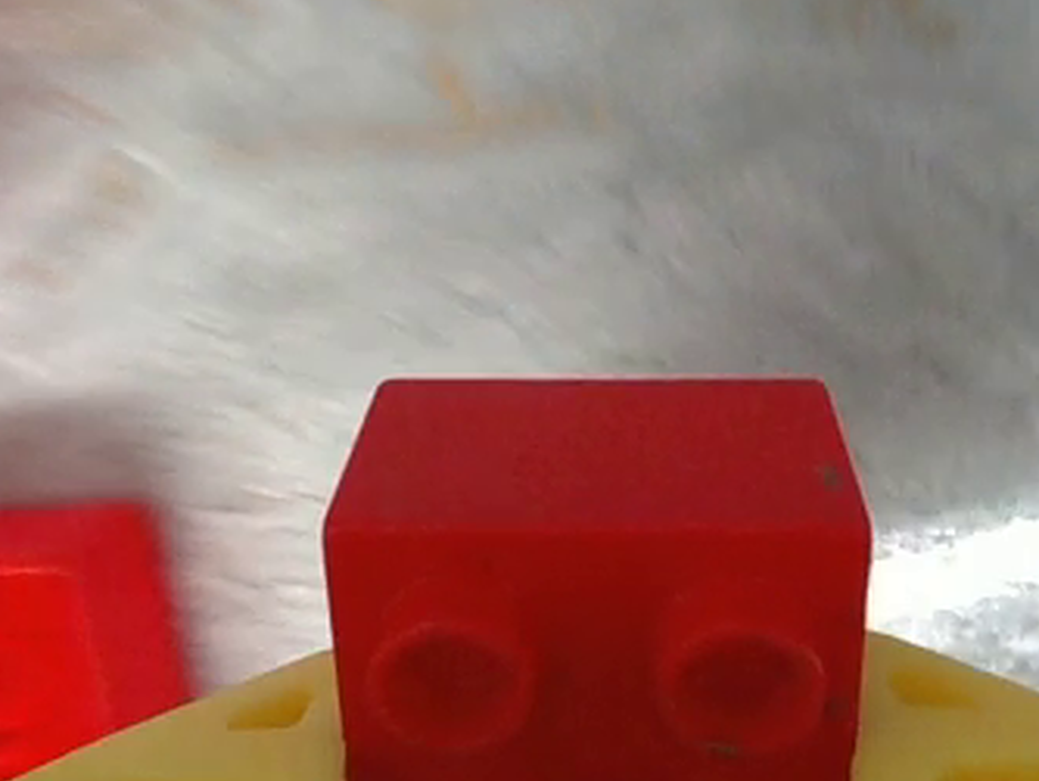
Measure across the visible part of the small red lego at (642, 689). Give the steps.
Real span: about 2.9 cm
Endpoints: (340, 689), (857, 689)
Apparent span = 857 - 340 = 517 px
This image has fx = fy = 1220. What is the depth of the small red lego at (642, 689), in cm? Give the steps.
Depth = focal length * real span / apparent span = 1220 * 2.9 / 517 = 6.8 cm
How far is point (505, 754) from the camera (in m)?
0.068
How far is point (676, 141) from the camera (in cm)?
13.6
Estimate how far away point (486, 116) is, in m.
0.140
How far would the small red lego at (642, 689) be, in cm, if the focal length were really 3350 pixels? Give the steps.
Depth = focal length * real span / apparent span = 3350 * 2.9 / 517 = 18.8 cm
